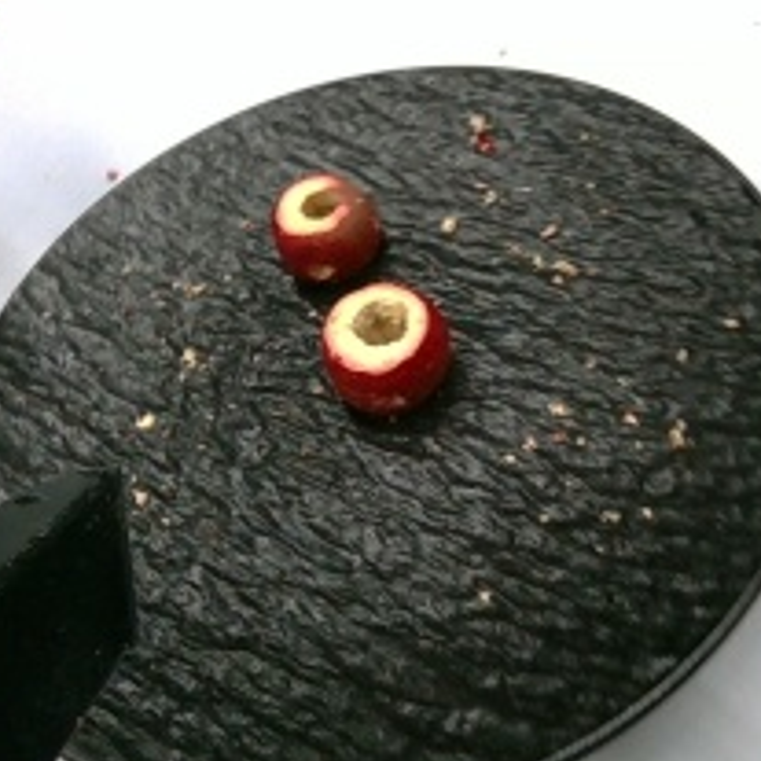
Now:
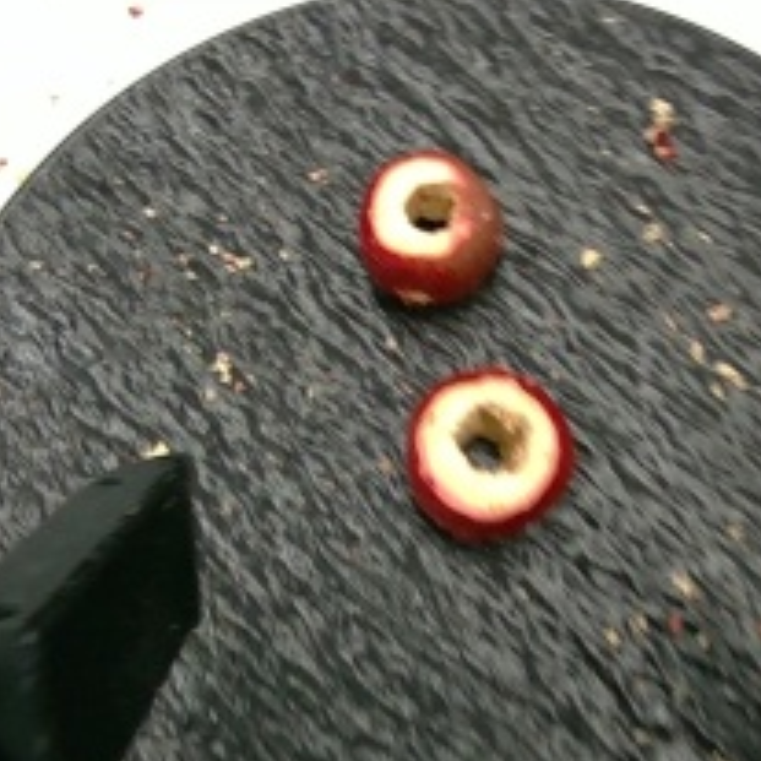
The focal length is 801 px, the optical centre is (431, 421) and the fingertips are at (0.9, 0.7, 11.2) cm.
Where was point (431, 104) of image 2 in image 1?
[319, 163]
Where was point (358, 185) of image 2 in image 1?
[270, 213]
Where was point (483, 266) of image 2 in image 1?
[365, 236]
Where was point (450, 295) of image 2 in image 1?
[348, 266]
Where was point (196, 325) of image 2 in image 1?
[167, 335]
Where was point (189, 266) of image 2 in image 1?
[158, 299]
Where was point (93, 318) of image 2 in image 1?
[90, 345]
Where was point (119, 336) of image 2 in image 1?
[111, 353]
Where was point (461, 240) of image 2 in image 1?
[342, 216]
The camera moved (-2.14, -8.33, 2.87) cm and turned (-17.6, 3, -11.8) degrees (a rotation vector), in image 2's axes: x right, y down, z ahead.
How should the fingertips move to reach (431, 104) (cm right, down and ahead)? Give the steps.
Same point in image 1: (319, 163)
Lens distortion: small
Without the rotation = (319, 163) rotated by (17.6, -3, 11.8) degrees = (346, -178)
Shift in y = -178 - 104 = -282 px
Pixels from centre = -178 - 421 = -599 px
Depth = (focal length * move down - pixels from centre * move ahead) / shift = (801 * (-8.33) - (-599) * 2.87) / (-282) = (-6672.33 - (-1719.13)) / (-282) = -4953.2 / (-282) = 17.6 cm
Right of the camera = (x - centre x) * depth / focal length = (431 - 431) * 17.6 / 801 = 0.0 cm
Down from the camera = (y - centre y) * depth / focal length = (104 - 421) * 17.6 / 801 = -7.0 cm
From the fingertips = (right, down, depth) - fingertips = (0.0, -7.0, 17.6) - (0.9, 0.7, 11.2) = (-0.9, -7.7, 6.4) cm
Between the fingers? no
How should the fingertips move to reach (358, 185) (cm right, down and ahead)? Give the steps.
Same point in image 1: (270, 213)
Lens distortion: small
Without the rotation = (270, 213) rotated by (17.6, -3, 11.8) degrees = (280, -126)
Shift in y = -126 - 185 = -311 px
Pixels from centre = -126 - 421 = -547 px
Depth = (focal length * move down - pixels from centre * move ahead) / shift = (801 * (-8.33) - (-547) * 2.87) / (-311) = (-6672.33 - (-1569.89)) / (-311) = -5102.44 / (-311) = 16.4 cm
Right of the camera = (x - centre x) * depth / focal length = (358 - 431) * 16.4 / 801 = -1.5 cm
Down from the camera = (y - centre y) * depth / focal length = (185 - 421) * 16.4 / 801 = -4.8 cm
From the fingertips = (right, down, depth) - fingertips = (-1.5, -4.8, 16.4) - (0.9, 0.7, 11.2) = (-2.4, -5.5, 5.2) cm
Between the fingers? no
